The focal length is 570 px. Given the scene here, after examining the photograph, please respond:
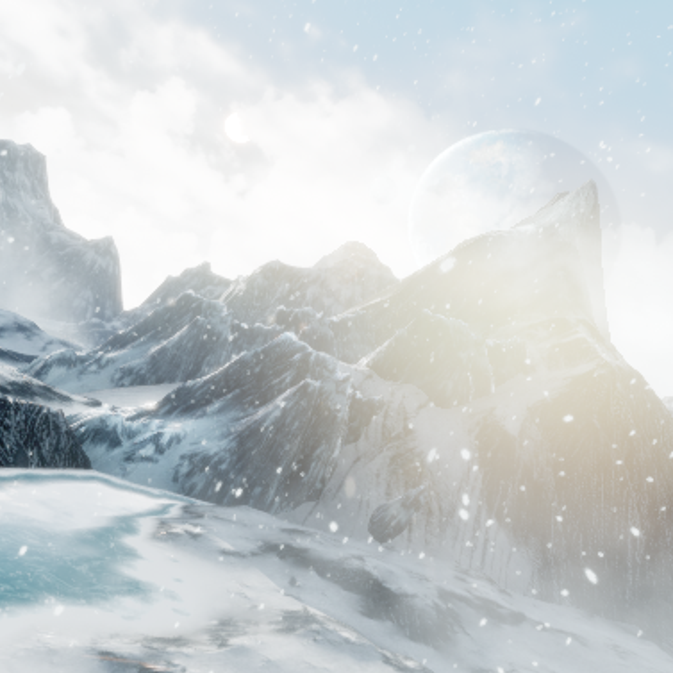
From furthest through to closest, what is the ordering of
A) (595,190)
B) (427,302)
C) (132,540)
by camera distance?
(595,190) → (427,302) → (132,540)

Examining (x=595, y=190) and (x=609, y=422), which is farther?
(x=595, y=190)

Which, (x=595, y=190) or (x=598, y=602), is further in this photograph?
(x=595, y=190)

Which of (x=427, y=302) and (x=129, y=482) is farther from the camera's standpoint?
(x=427, y=302)

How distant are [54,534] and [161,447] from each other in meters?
6.93

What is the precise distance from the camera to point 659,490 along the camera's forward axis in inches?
888

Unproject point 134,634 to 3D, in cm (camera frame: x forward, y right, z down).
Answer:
(852, -249, 379)

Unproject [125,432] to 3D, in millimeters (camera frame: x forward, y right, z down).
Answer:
(19151, -6168, 2798)

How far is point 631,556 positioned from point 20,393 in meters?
23.2

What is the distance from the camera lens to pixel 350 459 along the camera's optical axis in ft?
74.0

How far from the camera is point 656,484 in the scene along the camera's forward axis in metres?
22.6

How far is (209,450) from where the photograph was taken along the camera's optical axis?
19.7 metres

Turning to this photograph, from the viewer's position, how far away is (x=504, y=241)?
163ft

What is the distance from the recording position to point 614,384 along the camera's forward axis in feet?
83.7

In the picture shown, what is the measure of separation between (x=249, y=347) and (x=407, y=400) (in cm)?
1412

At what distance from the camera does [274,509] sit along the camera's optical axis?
19579 mm

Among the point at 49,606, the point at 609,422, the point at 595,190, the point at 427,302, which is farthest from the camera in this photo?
the point at 595,190

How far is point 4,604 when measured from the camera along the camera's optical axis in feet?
28.7

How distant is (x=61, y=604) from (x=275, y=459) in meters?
11.3

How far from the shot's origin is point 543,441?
24124 millimetres

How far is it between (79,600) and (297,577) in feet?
15.6

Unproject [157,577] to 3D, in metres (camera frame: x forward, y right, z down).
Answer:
(11.19, -2.94, 4.09)

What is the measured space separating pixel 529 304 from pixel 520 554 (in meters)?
24.0
